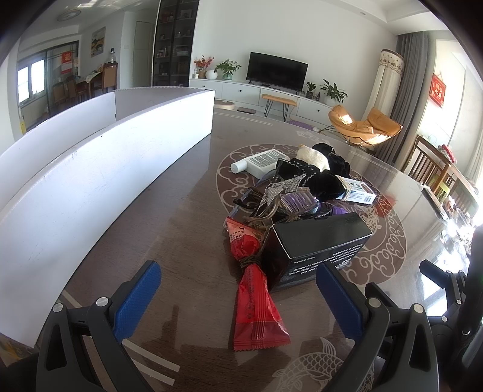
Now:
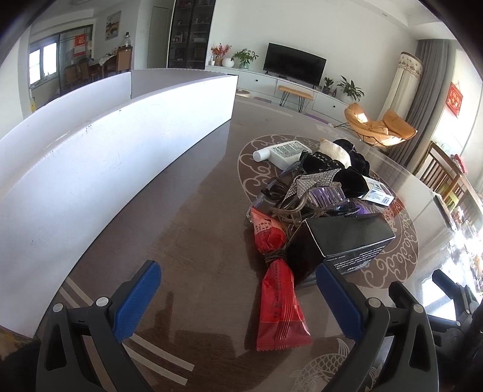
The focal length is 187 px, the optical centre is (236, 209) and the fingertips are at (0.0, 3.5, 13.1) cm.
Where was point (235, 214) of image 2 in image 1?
[214, 225]
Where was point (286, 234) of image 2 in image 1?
[260, 240]
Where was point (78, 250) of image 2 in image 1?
[72, 265]
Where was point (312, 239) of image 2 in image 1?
[279, 243]
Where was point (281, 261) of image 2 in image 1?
[254, 266]
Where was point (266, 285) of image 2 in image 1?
[242, 289]
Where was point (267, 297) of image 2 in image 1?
[242, 300]
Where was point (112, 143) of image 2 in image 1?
[96, 167]
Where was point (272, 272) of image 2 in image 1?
[246, 276]
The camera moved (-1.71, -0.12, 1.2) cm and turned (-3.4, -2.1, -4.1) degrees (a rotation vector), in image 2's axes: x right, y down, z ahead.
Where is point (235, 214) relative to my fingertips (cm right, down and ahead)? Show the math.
Match in image 1: (214, 225)
Lens distortion: small
Corrected for the turn = (214, 225) rotated by (3.4, 2.1, 4.1) degrees = (220, 212)
Disparity in x = 220 - 235 = -15 px
Pixels from centre = 220 - 236 = -16 px
Depth = (focal length * move right - pixels from centre * move ahead) / disparity = (187 * (-1.71) - (-16) * 1.2) / (-15) = (-319.77 - (-19.2)) / (-15) = -300.57 / (-15) = 20.0 cm
Right of the camera = (x - centre x) * depth / focal length = (235 - 236) * 20.0 / 187 = -0.1 cm
Down from the camera = (y - centre y) * depth / focal length = (214 - 209) * 20.0 / 187 = 0.5 cm
From the fingertips = (right, down, depth) - fingertips = (-0.1, 0.5, 20.0) - (0.0, 3.5, 13.1) = (-0.1, -3.0, 6.9) cm
If I closed now, would that point be between the fingertips? no
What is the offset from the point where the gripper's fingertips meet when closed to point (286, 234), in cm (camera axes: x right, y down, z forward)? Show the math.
Match in image 1: (260, 240)
Lens distortion: too large to triangulate
Depth ≈ 15.6 cm
Right of the camera = (x - centre x) * depth / focal length = (286 - 236) * 15.6 / 187 = 4.2 cm
Down from the camera = (y - centre y) * depth / focal length = (234 - 209) * 15.6 / 187 = 2.1 cm
From the fingertips = (right, down, depth) - fingertips = (4.2, 2.1, 15.6) - (0.0, 3.5, 13.1) = (4.2, -1.4, 2.5) cm
If I closed now, would that point be between the fingertips? no
